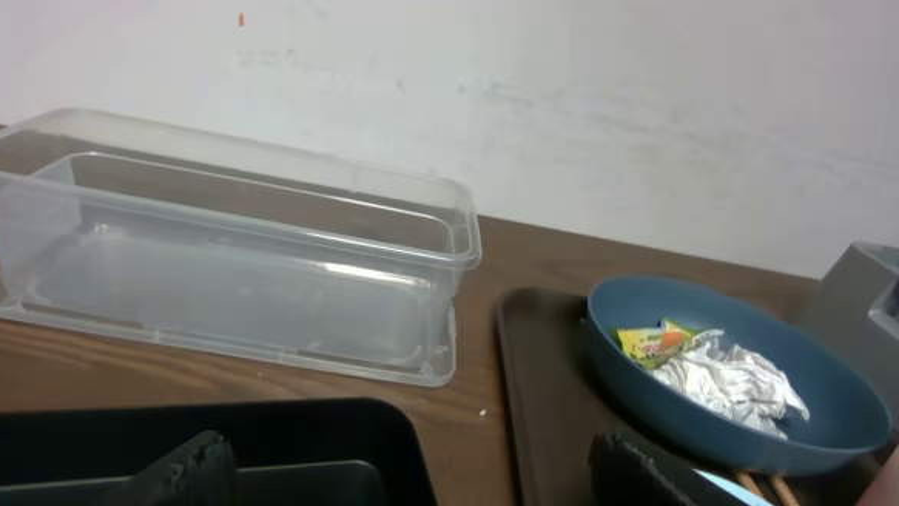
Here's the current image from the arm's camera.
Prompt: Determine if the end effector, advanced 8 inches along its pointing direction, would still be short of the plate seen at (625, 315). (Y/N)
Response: Y

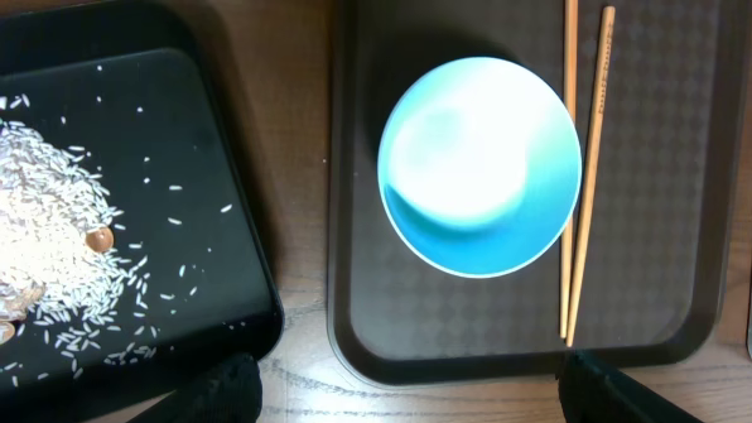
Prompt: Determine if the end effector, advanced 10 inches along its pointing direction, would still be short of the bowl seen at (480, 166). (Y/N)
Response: N

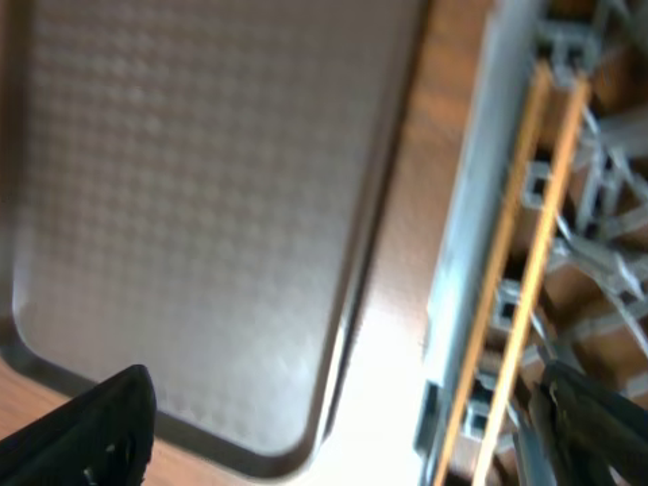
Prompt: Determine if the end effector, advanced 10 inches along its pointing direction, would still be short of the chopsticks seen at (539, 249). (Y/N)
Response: N

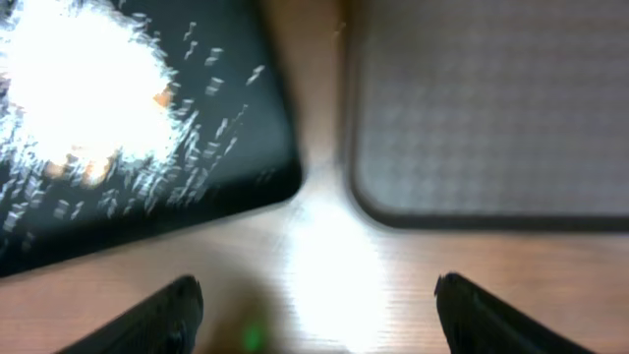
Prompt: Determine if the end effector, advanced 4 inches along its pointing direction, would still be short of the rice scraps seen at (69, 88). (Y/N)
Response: Y

